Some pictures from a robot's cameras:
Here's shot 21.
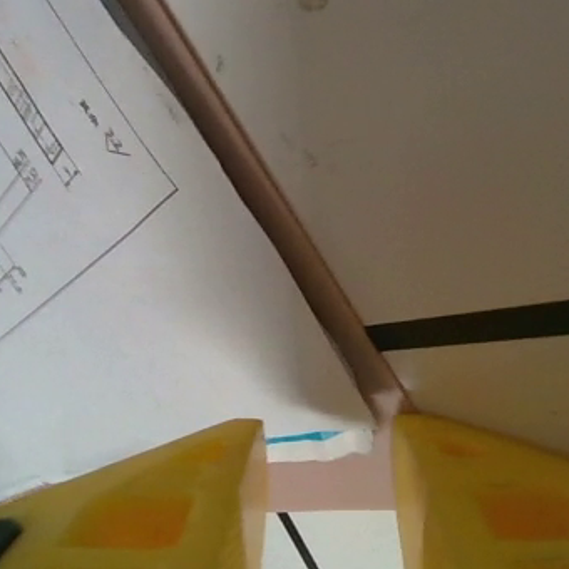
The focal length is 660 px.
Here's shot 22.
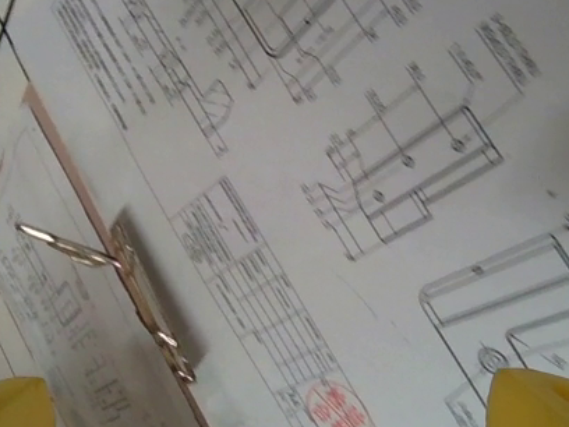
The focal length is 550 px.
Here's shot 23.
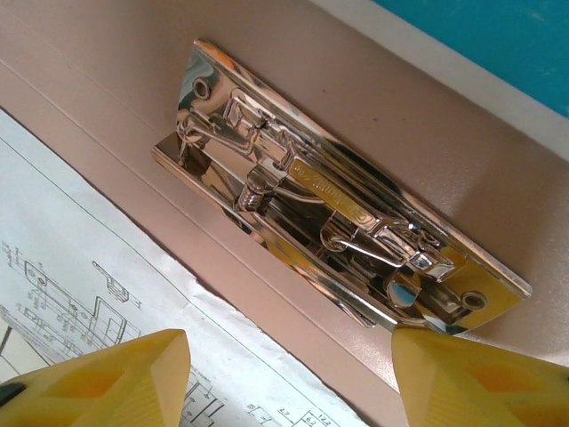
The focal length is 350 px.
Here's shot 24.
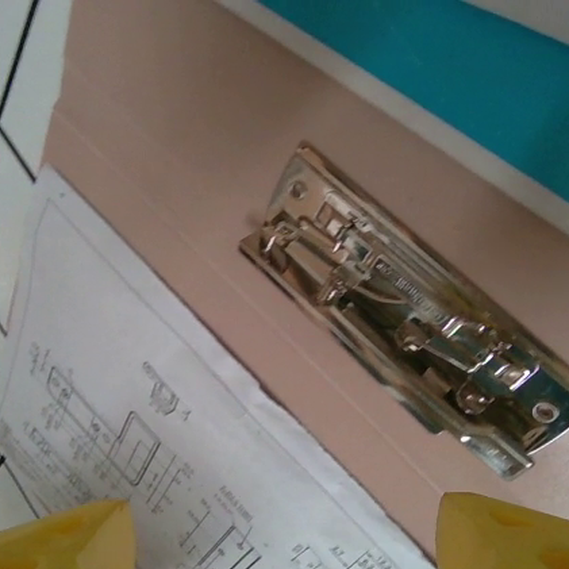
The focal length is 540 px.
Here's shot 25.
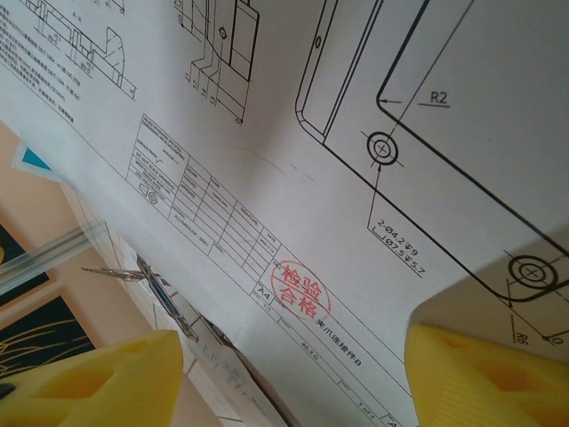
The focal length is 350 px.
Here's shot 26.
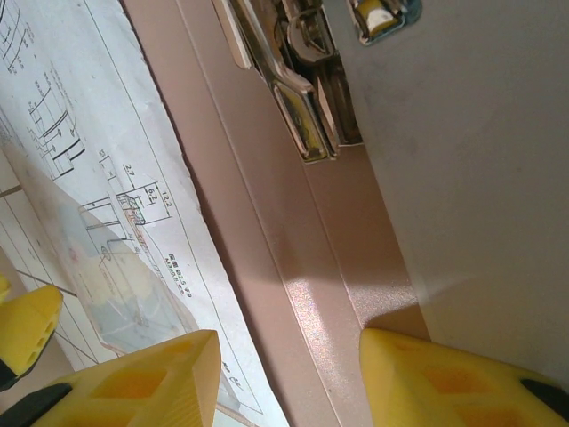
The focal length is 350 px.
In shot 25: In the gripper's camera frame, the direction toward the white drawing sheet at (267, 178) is up.
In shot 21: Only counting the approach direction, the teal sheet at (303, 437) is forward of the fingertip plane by 0.01 m.
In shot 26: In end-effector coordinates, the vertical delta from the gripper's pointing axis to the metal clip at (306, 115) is 0.06 m up.
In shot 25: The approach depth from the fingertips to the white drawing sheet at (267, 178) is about 0.03 m.
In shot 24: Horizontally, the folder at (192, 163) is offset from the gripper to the left.
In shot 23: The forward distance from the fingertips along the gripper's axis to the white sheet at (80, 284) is 0.08 m.
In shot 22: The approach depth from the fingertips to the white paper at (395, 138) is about 0.07 m.
